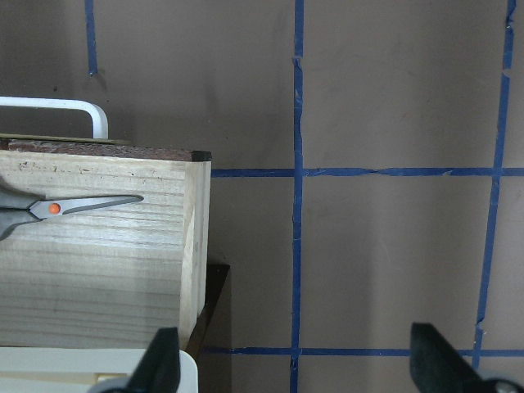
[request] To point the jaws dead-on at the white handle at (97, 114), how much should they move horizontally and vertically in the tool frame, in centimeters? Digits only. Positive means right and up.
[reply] (-14.9, 10.8)
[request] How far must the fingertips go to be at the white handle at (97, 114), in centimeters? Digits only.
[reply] 24.6
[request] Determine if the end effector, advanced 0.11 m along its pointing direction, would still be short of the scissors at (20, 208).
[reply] Yep
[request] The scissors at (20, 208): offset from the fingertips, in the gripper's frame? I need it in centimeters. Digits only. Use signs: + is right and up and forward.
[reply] (-24.1, 2.5, 19.9)
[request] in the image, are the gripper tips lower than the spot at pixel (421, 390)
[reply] Nope
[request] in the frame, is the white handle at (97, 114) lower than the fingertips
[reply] Nope
